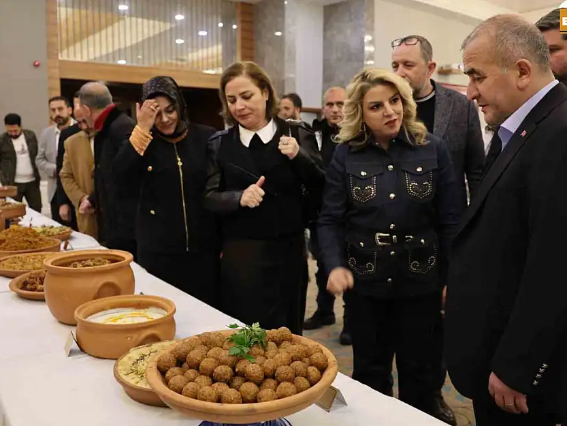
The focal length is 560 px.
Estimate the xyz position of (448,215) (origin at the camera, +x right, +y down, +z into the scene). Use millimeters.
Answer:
(575, 9, 1959)

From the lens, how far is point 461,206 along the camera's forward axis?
78.0 inches

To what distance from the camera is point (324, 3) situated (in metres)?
8.55

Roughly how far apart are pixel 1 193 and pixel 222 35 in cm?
618

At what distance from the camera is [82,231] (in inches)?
140

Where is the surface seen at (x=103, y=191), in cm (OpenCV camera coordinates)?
(-102, -12, 316)

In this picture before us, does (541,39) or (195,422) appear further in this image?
(541,39)

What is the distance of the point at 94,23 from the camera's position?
805 cm

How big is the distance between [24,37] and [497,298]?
7.96 m

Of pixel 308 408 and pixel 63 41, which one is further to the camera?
pixel 63 41

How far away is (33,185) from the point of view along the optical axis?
6668mm

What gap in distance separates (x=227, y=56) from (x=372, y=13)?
2481 mm

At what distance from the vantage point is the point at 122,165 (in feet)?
7.23

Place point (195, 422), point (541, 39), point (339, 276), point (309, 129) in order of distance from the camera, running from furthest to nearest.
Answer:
point (309, 129) > point (339, 276) > point (541, 39) > point (195, 422)

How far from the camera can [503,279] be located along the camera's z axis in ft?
3.96

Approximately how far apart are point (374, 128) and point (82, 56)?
7267 millimetres

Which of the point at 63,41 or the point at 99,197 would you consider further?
the point at 63,41

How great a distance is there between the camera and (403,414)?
1.00 m

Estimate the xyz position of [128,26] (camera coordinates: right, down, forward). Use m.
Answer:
(-2.32, -2.78, 8.32)

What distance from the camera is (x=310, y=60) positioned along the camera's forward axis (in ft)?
28.2

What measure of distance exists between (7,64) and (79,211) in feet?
17.3

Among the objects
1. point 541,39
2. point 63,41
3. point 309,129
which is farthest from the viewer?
point 63,41

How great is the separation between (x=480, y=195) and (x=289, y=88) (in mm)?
7338
